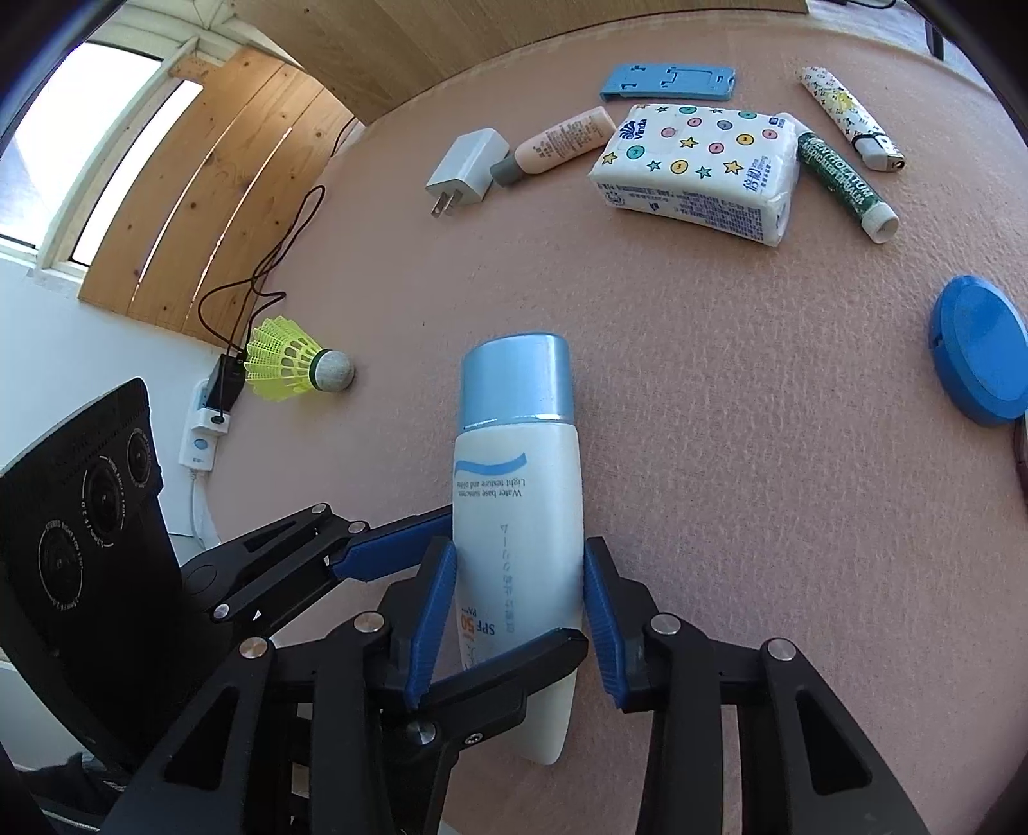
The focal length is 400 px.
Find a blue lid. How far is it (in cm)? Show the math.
Location: (515, 378)
Edge pixels: (460, 385), (570, 376)
Size in the image = √((570 − 460)² + (385 − 376)²) = 110 px
Physical size ≈ 3.5 cm
Distance from the camera = focal length × physical size ÷ size in the image = 400 × 3.5 ÷ 110 = 12.7 cm
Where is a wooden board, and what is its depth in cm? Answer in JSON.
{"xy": [269, 207], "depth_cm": 40.4}
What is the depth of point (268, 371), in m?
0.223
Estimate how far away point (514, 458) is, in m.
0.111
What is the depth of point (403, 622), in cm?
8.0
